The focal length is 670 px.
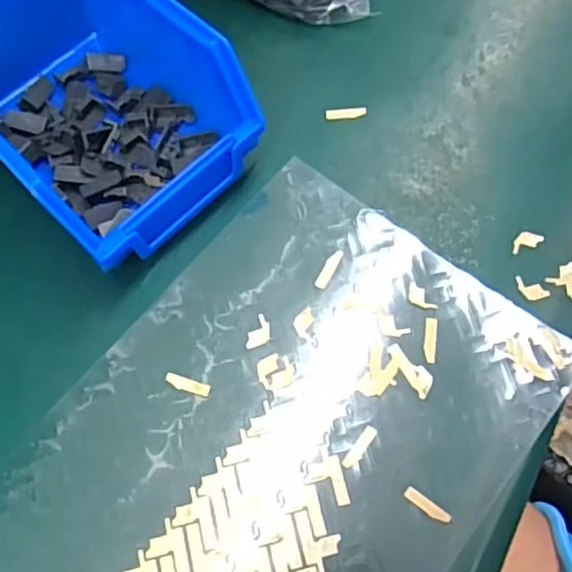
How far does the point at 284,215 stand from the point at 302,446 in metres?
0.12

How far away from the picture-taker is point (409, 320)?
1.071 ft

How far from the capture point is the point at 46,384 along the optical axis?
317mm

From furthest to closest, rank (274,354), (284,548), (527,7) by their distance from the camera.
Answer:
(527,7) → (274,354) → (284,548)

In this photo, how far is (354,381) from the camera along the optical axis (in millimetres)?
316

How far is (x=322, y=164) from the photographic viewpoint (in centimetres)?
36.2

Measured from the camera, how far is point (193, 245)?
346 mm

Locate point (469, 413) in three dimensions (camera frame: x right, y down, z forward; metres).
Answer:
(0.085, 0.059, 0.308)

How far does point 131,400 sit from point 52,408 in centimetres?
3.6

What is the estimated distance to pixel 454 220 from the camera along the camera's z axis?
35.0 cm

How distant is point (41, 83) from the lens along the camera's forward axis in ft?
1.23

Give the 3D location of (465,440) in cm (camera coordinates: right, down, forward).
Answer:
(8.2, 7.0, 30.3)

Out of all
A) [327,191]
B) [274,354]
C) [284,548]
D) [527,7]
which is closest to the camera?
[284,548]

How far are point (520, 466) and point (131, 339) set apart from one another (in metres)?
0.19

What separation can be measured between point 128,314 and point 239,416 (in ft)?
0.25

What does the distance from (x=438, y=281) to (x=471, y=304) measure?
20 millimetres

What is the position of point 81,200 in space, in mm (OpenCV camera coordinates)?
(-102, -43, 342)

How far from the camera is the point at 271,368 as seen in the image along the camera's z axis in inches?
12.57

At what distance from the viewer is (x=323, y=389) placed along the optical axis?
315mm

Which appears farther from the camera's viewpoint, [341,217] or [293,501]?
[341,217]

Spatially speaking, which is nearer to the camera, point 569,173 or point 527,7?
point 569,173

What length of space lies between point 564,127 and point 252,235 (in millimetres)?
184

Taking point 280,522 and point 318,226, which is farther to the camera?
point 318,226
